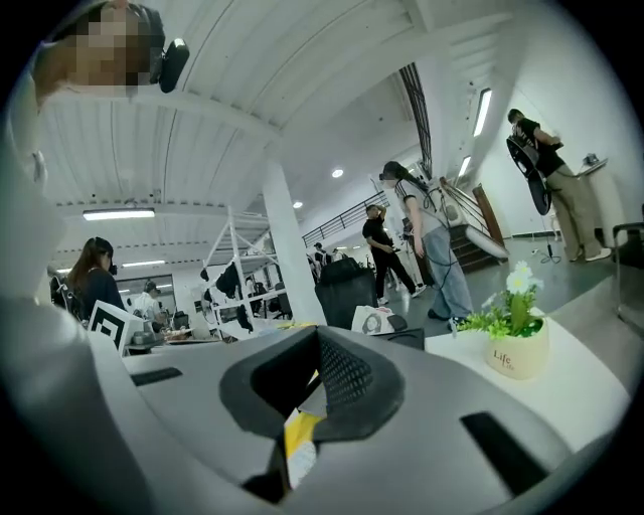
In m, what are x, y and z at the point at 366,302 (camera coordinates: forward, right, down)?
(1.130, 0.359, 0.372)

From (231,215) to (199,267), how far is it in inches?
215.31

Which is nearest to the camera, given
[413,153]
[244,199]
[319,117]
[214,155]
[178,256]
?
[319,117]

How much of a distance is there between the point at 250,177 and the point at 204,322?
210.82 inches

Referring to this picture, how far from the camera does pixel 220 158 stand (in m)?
1.694

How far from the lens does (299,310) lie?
5.000 feet

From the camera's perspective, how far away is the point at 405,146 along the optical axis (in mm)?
5518

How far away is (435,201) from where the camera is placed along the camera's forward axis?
102.9 cm

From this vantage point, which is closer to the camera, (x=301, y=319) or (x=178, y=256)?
(x=301, y=319)

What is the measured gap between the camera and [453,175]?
11.909ft

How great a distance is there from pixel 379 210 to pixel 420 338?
2.467m

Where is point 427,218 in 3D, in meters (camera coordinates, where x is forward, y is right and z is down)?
(1.043, 0.840, -0.283)

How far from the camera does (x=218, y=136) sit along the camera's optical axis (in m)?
1.365

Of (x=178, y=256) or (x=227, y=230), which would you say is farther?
(x=178, y=256)

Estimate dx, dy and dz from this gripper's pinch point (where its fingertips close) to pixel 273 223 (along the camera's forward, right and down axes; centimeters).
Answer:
(163.3, -55.5, -41.9)

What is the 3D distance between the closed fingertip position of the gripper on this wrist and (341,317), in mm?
1175

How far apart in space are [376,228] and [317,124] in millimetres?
1715

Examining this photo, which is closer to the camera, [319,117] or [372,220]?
[319,117]

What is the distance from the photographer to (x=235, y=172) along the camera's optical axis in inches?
80.93

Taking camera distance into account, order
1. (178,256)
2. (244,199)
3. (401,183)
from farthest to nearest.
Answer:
1. (178,256)
2. (244,199)
3. (401,183)

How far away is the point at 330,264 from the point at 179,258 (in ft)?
19.182

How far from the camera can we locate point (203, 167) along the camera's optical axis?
5.568ft

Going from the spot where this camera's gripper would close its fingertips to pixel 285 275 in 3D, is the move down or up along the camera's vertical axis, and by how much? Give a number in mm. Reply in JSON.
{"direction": "down", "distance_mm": 171}

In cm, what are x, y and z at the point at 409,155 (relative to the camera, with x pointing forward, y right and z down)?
(587.7, 419.1, -471.6)

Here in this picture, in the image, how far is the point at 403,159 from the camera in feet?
20.215

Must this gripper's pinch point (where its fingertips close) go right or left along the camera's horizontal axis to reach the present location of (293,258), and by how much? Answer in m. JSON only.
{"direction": "left", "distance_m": 0.286}

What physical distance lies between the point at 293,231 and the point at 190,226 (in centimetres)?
302.2
